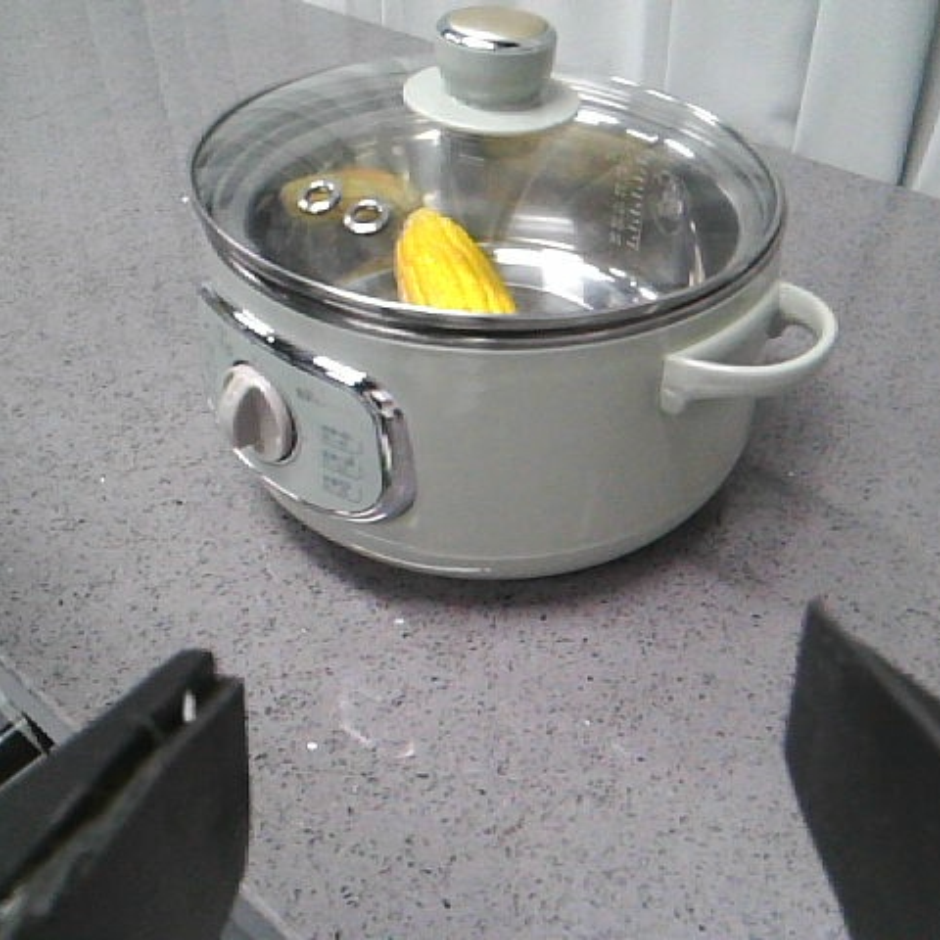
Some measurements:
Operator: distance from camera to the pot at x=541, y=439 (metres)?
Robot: 0.339 metres
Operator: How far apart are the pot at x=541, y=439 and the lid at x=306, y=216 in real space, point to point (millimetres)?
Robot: 170 millimetres
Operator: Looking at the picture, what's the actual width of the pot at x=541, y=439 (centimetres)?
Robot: 24.4 centimetres
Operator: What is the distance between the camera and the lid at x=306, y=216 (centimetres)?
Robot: 43.2 centimetres
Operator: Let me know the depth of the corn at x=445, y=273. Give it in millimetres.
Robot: 429 millimetres
